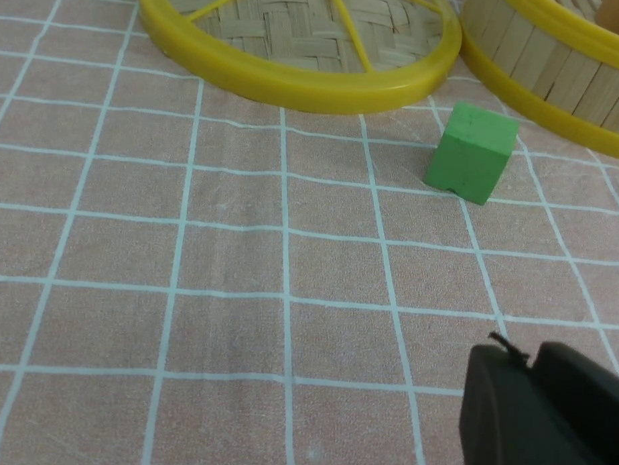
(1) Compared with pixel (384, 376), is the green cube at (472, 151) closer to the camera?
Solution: No
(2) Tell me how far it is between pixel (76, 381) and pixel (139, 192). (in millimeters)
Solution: About 110 mm apart.
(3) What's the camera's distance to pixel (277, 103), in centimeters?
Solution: 38.3 cm.
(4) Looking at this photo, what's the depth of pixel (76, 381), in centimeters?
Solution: Around 22.8 cm.
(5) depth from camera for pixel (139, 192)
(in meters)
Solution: 0.306 m from the camera.
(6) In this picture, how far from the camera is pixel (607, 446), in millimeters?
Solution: I'd say 88 mm.
